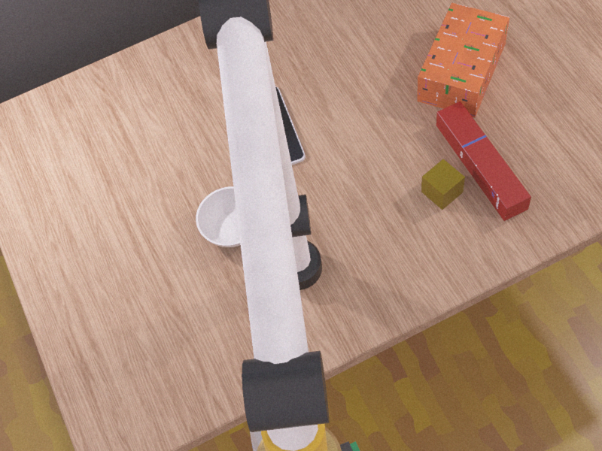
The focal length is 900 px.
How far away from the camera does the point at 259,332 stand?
69.7 centimetres

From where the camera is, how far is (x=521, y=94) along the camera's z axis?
148.1cm

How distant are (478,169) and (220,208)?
40.4 cm

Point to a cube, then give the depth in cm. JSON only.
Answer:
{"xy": [442, 184], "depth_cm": 135.9}

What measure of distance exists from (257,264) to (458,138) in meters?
0.763

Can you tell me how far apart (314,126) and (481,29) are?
12.44 inches

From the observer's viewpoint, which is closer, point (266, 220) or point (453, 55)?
point (266, 220)

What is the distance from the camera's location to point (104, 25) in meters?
1.623

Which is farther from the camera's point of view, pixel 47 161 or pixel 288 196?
pixel 47 161

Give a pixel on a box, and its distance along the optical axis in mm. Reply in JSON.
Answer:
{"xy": [483, 161], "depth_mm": 1380}

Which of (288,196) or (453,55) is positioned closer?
(288,196)

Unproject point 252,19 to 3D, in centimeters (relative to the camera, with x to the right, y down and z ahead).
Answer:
(-4.3, -18.4, 80.2)

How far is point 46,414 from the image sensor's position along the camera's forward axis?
2.010 m

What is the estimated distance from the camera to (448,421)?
1.915 meters

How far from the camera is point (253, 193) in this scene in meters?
0.736

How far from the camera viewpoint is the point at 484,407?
6.303 ft

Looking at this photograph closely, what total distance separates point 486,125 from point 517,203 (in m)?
0.176

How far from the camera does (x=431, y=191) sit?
1.377 m

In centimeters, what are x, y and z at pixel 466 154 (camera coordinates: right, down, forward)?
(25.6, -11.0, 139.5)
